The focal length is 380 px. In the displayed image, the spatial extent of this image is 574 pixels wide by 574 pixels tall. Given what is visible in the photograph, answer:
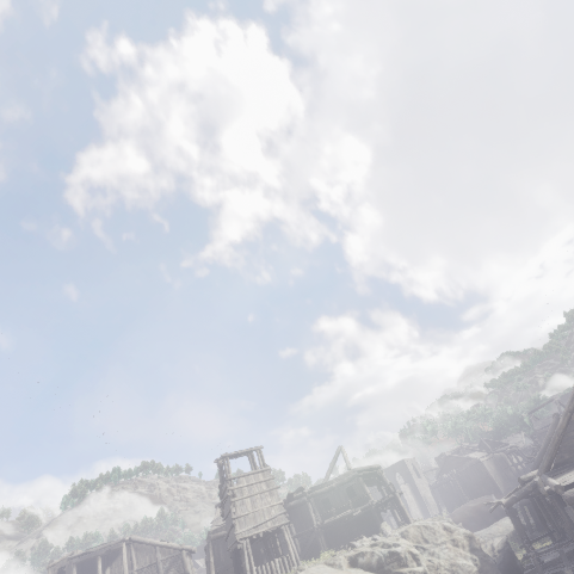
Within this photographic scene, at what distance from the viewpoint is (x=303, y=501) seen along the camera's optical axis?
31.5 m

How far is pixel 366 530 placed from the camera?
3103 cm

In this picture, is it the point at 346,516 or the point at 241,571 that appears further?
the point at 346,516

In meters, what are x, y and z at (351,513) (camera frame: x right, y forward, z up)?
(5.33, 30.01, -18.47)

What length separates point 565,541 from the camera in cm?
1966

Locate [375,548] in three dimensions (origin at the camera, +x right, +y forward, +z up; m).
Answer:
(5.03, 20.69, -14.75)

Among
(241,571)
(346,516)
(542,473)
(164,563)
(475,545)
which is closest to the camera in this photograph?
(542,473)

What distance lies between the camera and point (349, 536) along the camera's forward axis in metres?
31.1

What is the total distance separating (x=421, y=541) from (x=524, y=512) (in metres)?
18.5

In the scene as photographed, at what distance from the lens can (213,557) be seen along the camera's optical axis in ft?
107

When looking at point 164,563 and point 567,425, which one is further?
point 164,563

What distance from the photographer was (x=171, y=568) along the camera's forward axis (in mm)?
38171

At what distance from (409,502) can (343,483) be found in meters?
48.7

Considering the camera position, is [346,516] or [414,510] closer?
[346,516]

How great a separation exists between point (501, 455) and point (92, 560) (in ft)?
201

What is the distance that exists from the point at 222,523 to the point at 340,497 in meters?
11.0

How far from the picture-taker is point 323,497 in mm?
33241

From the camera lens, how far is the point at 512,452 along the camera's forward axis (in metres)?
61.0

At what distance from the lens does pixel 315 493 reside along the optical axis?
33567 millimetres

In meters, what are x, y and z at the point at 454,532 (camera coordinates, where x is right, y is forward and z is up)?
(10.50, 22.77, -15.43)

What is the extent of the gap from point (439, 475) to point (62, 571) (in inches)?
2146

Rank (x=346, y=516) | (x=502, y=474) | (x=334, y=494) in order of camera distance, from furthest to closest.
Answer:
1. (x=502, y=474)
2. (x=334, y=494)
3. (x=346, y=516)

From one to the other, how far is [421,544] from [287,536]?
341 inches
